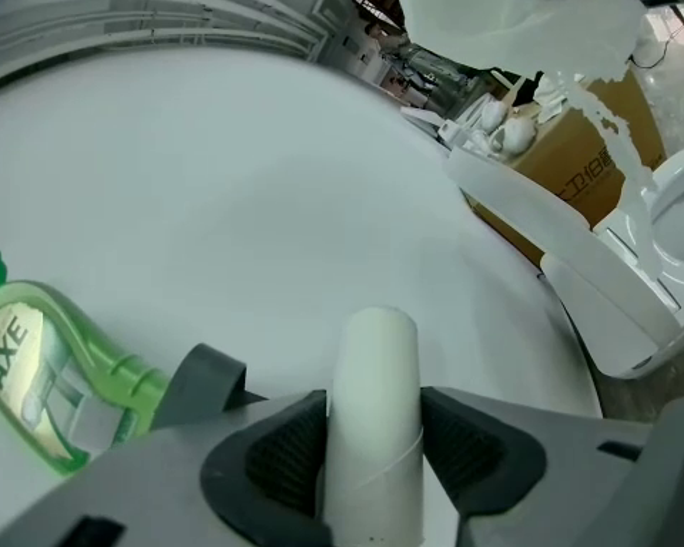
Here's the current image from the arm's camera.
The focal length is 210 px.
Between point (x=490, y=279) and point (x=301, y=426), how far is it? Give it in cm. 47.8 centimetres
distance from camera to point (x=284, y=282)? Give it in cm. 20.7 centimetres
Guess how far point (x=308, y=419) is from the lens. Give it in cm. 7.1 centimetres
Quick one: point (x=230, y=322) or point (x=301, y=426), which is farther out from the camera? point (x=230, y=322)
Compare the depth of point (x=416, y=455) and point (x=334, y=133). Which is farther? point (x=334, y=133)
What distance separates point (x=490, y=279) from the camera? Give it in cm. 40.1 centimetres
